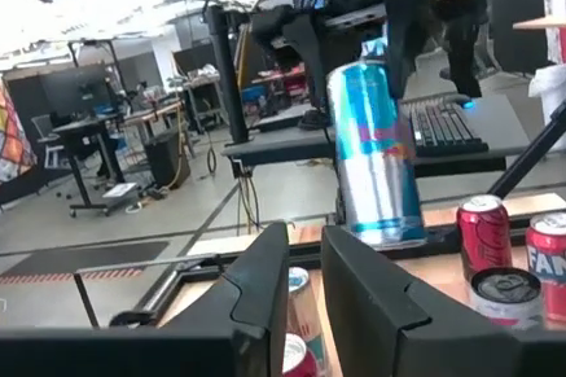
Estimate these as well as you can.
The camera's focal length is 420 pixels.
When painting this scene from back to front, would the blue-tabbed can at (373, 130) be painted before the red dented cola can at (483, 220)?
Answer: No.
Of the two sideways gaps around the red dented cola can at (483, 220), is the gap to the left border the smaller one?
Answer: No.
To push the blue-tabbed can at (373, 130) away from the red dented cola can at (483, 220), should I put my hand on the left or right side of the blue-tabbed can at (373, 130), as seen from the camera?
Answer: Right.
